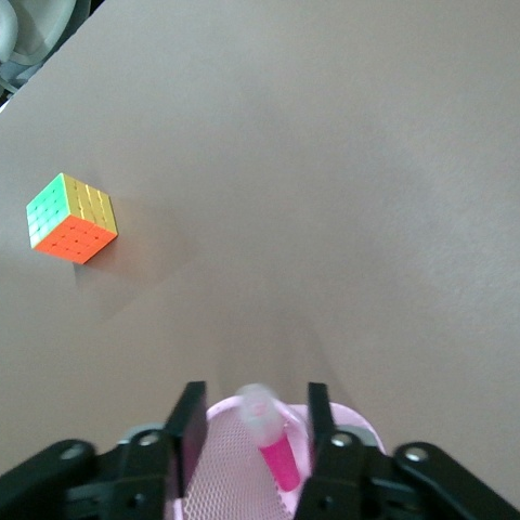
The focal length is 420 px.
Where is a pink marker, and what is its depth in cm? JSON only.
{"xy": [278, 460], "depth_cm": 21.4}
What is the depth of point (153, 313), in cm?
38.8
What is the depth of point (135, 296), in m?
0.405
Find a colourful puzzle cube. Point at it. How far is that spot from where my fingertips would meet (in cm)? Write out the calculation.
Where the fingertips would meet: pixel (254, 423), depth: about 16.4 cm
Colourful puzzle cube: pixel (73, 219), depth: about 40.1 cm
Forward = object depth - fingertip depth = 40.1 - 16.4 = 23.7 cm
Right of the fingertips: about -18.9 cm
Down from the fingertips: about -10.6 cm
Total distance = sqrt(forward^2 + right^2 + down^2) = sqrt(23.7^2 + (-18.9)^2 + (-10.6)^2) = 32.1 cm
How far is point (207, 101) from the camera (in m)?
0.430
